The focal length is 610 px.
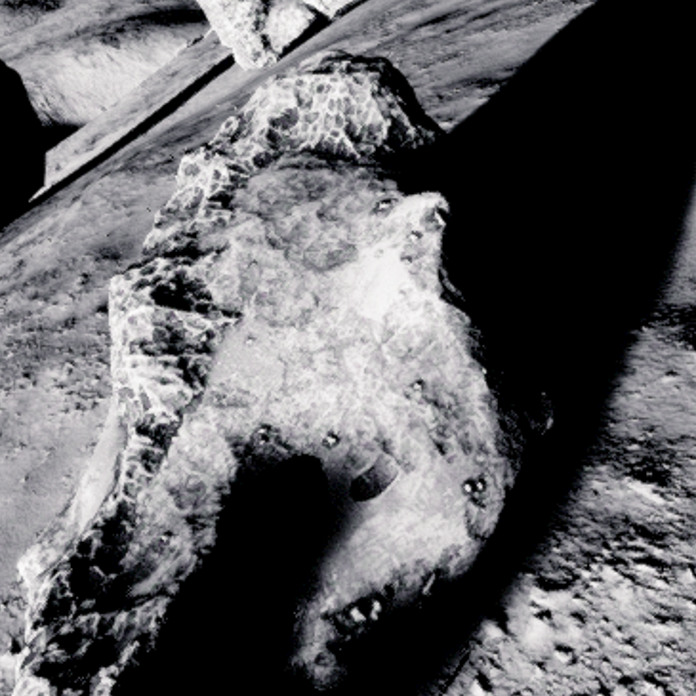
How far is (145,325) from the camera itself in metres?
2.05

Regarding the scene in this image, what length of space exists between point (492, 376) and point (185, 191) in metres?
1.53

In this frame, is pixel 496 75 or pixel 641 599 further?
pixel 496 75

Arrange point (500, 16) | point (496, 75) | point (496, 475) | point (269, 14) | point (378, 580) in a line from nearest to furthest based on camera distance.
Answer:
1. point (378, 580)
2. point (496, 475)
3. point (496, 75)
4. point (500, 16)
5. point (269, 14)

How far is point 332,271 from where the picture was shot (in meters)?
2.10

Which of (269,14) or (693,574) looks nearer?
(693,574)

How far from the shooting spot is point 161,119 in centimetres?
2149

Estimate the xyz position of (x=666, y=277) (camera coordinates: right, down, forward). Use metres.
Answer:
(1.42, -0.31, 2.63)

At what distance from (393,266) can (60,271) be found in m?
5.73

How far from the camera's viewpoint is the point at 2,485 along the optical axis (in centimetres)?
374

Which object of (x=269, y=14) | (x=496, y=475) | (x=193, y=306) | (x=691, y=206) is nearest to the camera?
(x=496, y=475)

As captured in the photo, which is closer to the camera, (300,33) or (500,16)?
(500,16)

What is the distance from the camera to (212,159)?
2.54 metres

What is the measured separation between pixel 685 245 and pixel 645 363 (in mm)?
783

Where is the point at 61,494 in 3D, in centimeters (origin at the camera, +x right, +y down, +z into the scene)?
(-153, 81, 339)

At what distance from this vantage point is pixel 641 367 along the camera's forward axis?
2.31m

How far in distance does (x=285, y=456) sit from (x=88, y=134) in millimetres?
47353

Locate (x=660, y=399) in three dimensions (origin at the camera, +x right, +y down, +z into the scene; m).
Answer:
(1.16, 0.19, 2.16)

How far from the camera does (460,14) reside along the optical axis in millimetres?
8464

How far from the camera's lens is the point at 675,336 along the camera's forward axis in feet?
7.72

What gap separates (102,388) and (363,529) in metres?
3.02

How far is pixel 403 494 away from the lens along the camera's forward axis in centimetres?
166

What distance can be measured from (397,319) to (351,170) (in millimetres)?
789
